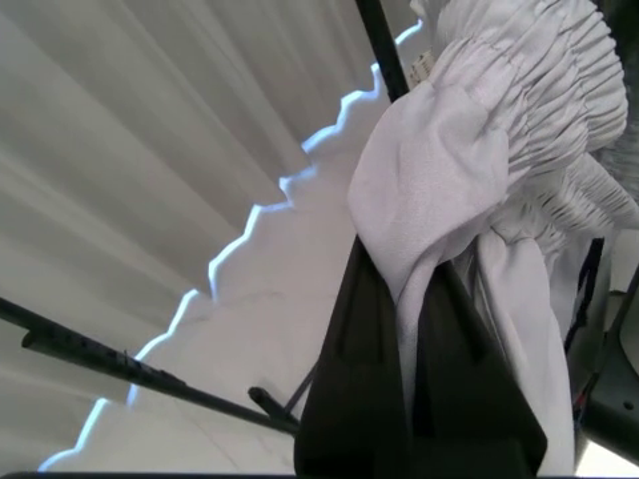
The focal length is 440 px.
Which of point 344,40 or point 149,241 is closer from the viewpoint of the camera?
point 149,241

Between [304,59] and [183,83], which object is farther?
[304,59]

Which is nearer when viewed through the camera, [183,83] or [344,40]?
[183,83]

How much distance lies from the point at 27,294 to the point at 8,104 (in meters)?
0.474

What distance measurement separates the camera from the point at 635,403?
0.291m

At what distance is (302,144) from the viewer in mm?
1647

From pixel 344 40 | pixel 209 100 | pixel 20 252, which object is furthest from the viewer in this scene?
pixel 344 40

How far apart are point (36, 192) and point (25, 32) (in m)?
0.353

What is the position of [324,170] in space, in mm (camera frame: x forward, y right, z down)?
(1616, 22, -254)

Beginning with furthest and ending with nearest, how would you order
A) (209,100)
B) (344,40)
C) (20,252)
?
(344,40), (209,100), (20,252)

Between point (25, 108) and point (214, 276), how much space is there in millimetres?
736

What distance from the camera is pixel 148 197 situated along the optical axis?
4.271 feet

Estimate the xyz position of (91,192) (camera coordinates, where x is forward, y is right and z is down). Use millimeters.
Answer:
(1177, -591, -123)

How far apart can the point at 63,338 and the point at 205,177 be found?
0.878m

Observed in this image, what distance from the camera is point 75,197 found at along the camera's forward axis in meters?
1.151

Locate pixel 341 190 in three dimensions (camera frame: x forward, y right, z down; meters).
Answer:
(1.523, 0.081, -0.170)

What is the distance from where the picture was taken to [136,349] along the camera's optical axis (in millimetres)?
1456

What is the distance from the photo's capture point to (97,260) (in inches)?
49.68

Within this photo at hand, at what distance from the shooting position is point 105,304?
1.318 m

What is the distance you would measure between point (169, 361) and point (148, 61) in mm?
901

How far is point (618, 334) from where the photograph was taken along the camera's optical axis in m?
0.320

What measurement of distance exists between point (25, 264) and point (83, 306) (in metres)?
0.204

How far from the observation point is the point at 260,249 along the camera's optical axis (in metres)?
1.531
